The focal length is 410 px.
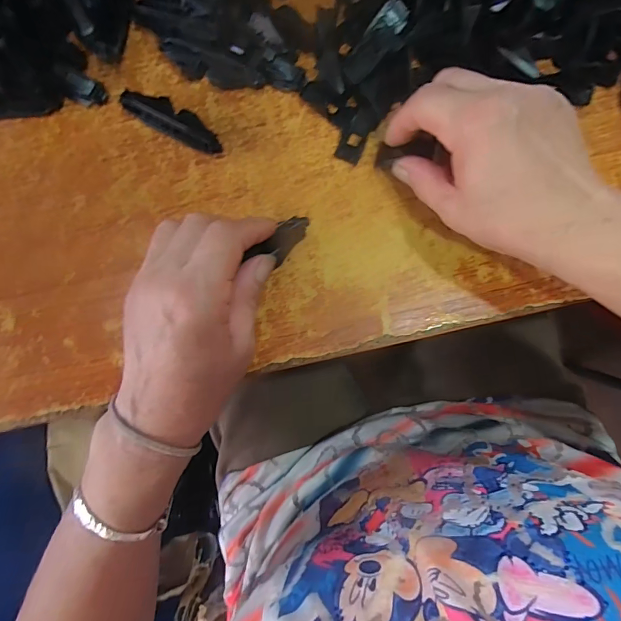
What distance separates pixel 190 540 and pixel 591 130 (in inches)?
30.54

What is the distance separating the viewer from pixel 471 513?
0.216 m

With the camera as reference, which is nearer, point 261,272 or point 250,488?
point 261,272

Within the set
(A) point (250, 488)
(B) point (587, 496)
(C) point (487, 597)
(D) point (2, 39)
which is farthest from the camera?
(A) point (250, 488)

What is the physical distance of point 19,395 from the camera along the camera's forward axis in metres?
0.274

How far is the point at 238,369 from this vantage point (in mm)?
232

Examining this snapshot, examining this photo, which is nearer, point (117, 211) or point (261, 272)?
point (261, 272)

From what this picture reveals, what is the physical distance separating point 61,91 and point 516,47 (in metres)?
0.330

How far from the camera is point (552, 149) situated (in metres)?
0.203

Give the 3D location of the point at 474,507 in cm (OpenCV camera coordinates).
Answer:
(8.9, 10.6, 21.9)

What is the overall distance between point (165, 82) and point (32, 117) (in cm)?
10.4

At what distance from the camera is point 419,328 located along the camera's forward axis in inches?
10.75

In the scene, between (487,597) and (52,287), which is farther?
(52,287)

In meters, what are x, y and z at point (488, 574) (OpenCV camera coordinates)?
(0.077, 0.114, 0.176)

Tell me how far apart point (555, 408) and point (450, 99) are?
0.322m

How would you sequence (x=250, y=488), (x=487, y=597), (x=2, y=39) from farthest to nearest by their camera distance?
1. (x=250, y=488)
2. (x=2, y=39)
3. (x=487, y=597)

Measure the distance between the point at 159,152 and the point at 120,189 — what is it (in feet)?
0.129

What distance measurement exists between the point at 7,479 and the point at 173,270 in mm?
611

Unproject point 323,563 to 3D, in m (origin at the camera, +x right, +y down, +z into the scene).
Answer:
(0.007, 0.140, 0.224)

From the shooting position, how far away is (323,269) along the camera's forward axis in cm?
28.2

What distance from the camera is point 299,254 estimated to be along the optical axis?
0.933ft

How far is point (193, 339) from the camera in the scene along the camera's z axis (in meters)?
0.201

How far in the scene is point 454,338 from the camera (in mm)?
462
